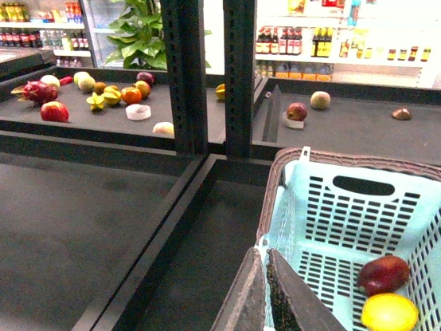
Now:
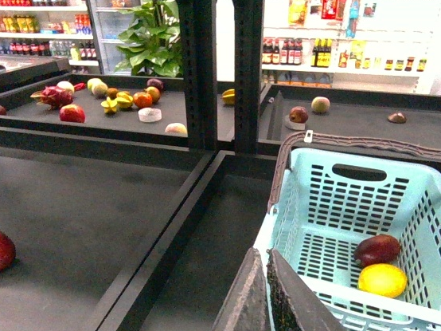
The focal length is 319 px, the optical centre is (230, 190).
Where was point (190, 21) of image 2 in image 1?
[174, 12]
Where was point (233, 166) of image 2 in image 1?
[225, 171]
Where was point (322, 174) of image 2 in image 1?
[322, 186]
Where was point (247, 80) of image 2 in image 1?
[238, 78]
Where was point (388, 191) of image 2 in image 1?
[396, 207]
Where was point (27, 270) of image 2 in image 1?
out of view
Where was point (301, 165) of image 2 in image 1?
[297, 177]
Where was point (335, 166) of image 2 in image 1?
[336, 178]
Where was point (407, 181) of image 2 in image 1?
[419, 196]
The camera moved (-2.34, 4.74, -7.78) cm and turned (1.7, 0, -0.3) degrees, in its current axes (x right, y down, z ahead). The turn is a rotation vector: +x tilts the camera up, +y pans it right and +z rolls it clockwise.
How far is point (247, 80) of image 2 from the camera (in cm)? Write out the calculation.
Same point in image 1: (238, 78)
Lens distortion: small
Without the rotation = (238, 78) rotated by (-1.7, 0, 0.3) degrees = (238, 89)
Parallax in x = 238 − 247 = -9 px, too small to triangulate
Estimated depth ≈ 84.1 cm
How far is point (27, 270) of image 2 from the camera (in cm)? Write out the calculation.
Same point in image 1: out of view, so can't triangulate
Estimated depth ≈ 63.9 cm
